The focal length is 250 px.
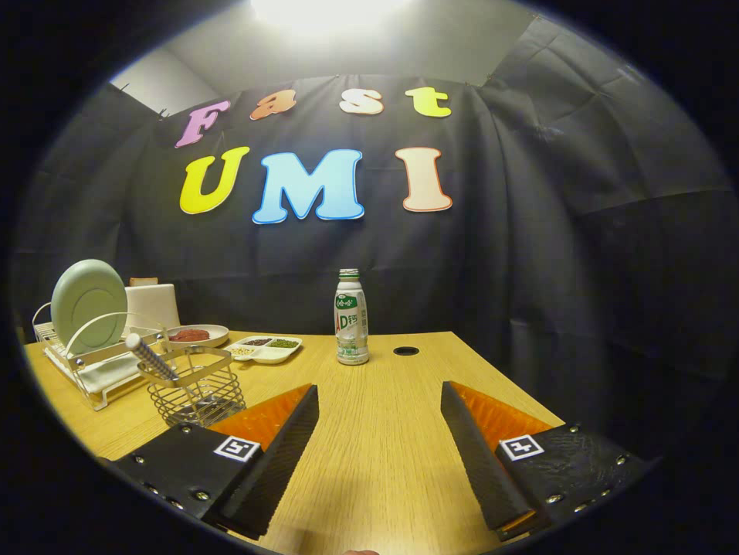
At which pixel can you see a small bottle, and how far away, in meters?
(352, 318), 0.438 meters

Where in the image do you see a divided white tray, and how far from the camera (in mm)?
[266, 349], 498 mm

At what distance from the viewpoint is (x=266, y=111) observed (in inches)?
30.77

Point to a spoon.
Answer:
(147,356)

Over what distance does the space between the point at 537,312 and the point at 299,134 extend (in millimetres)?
1045

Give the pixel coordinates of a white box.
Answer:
[150, 306]

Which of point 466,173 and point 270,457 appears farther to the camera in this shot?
point 466,173

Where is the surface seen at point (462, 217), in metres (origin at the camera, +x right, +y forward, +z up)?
(0.295, 0.758, 0.225)

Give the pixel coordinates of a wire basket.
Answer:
(197, 389)

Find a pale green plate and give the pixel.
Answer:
(89, 304)

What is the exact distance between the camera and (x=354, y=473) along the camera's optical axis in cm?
14.2

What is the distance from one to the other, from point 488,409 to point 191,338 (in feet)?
2.152

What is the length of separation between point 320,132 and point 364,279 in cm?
63.9

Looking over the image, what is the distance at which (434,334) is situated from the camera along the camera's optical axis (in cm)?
64.8

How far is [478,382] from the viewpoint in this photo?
1.033 ft

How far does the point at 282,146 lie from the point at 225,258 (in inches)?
19.45

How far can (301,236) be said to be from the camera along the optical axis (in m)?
0.739

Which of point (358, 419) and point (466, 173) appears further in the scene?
point (466, 173)

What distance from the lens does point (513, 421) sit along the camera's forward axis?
83 millimetres

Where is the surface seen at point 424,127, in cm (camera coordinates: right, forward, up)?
(19.5, 78.4, 65.8)

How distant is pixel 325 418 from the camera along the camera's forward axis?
0.244m

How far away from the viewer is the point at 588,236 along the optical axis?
44.9 cm

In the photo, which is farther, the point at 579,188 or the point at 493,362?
the point at 493,362
